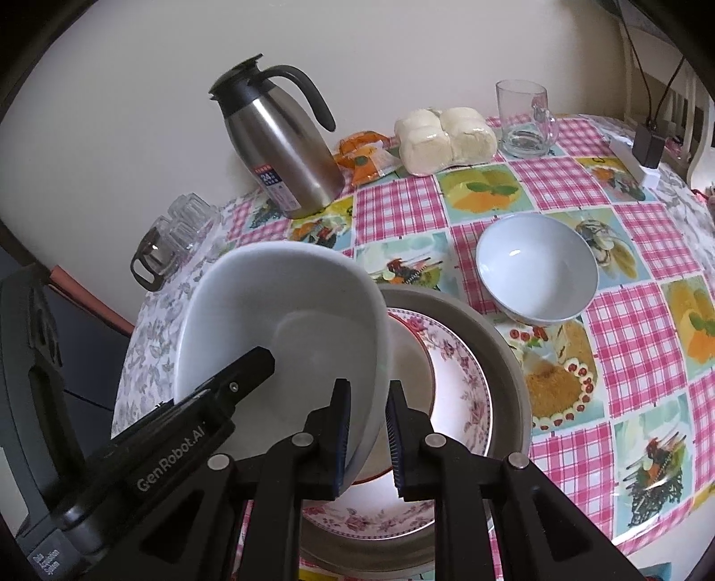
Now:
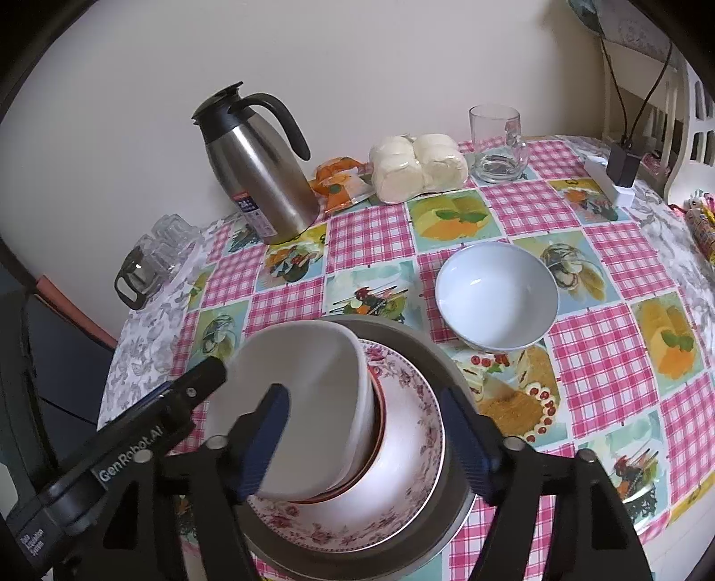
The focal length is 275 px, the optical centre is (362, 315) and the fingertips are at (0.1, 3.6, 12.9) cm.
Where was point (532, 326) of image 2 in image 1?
[572, 300]
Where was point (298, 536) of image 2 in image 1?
[332, 523]
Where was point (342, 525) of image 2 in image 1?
[379, 509]
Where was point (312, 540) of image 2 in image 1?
[347, 527]
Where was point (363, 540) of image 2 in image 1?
[403, 525]
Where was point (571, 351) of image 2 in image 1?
[607, 327]
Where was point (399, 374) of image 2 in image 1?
[441, 346]
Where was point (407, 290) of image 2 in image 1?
[441, 261]
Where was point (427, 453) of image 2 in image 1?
[472, 429]
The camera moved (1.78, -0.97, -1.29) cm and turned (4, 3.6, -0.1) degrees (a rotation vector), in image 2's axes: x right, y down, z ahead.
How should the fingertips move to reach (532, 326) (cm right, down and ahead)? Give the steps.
In image 1: (572, 300)
Lens distortion: too large to triangulate
Depth ≈ 21.1 cm
Right of the camera ≈ 15.2 cm
Down from the camera ≈ 1.0 cm
Offset = (right, down, depth) - fingertips = (15.2, 1.0, 21.1) - (0.1, 3.6, 12.9) = (15.1, -2.6, 8.2) cm
Between the fingers? no
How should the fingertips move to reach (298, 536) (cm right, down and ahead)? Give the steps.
In image 1: (332, 523)
Lens distortion: too large to triangulate
Depth ≈ 15.6 cm
Right of the camera ≈ -4.9 cm
Down from the camera ≈ 17.0 cm
Offset = (right, down, depth) - fingertips = (-4.9, 17.0, 15.6) - (0.1, 3.6, 12.9) = (-5.0, 13.4, 2.7) cm
Between the fingers? no
